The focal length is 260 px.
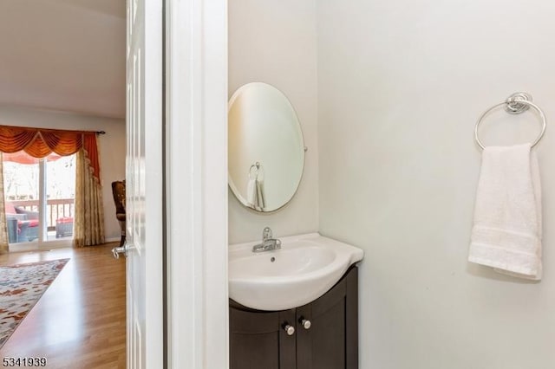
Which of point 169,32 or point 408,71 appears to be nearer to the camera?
point 169,32

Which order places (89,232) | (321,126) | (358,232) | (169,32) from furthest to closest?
(89,232) > (321,126) > (358,232) > (169,32)

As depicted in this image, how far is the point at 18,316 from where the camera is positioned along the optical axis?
229 centimetres

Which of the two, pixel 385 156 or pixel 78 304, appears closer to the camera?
pixel 385 156

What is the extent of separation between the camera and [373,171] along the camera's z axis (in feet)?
3.76

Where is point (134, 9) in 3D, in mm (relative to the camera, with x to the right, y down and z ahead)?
(-442, -544, 812)

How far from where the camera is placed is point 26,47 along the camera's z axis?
2.39m

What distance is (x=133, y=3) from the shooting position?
0.87 meters

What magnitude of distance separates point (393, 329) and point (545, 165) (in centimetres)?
77

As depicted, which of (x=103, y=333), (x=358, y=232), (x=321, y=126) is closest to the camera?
(x=358, y=232)

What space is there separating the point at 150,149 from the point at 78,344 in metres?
2.18

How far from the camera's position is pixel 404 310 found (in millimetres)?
1021

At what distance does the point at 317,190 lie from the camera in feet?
4.93

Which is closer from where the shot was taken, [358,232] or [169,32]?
[169,32]

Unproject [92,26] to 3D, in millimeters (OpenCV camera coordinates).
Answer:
(-1467, -1254, 2078)

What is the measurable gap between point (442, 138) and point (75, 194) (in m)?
5.59

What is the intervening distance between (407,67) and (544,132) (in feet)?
1.62

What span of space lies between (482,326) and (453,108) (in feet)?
2.27

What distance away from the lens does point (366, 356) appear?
46.0 inches

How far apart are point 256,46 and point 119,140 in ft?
16.0

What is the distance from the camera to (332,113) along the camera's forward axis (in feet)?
4.54

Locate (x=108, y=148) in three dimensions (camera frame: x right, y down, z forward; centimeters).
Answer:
(-325, -69, 505)

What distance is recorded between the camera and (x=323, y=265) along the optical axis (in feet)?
4.03
